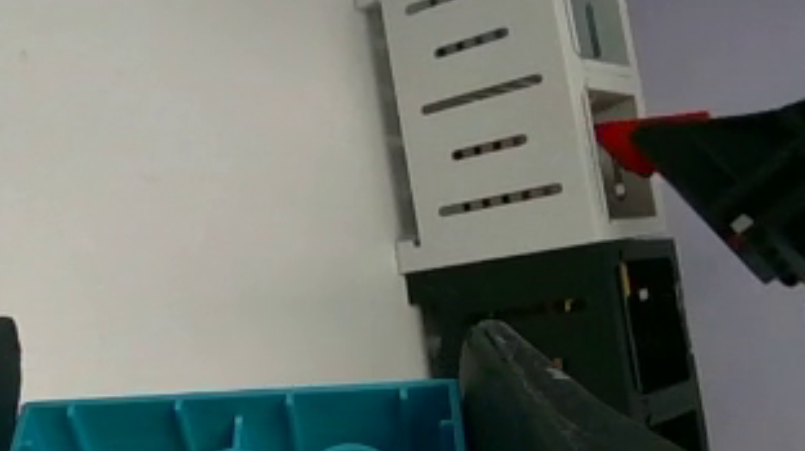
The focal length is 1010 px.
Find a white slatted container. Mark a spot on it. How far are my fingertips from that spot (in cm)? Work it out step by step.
Where the fingertips would meet: pixel (226, 344), depth ≈ 14.9 cm
White slatted container: pixel (506, 19), depth ≈ 56.1 cm
Ahead = object depth - fingertip depth = 56.1 - 14.9 = 41.2 cm
Right of the fingertips ≈ 14.1 cm
Down from the fingertips ≈ -13.4 cm
Total distance = √(ahead² + right² + down²) = √(41.2² + 14.1² + (-13.4)²) = 45.6 cm
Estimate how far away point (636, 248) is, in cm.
56.4
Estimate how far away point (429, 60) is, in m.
0.596
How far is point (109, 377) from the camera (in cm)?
44.0
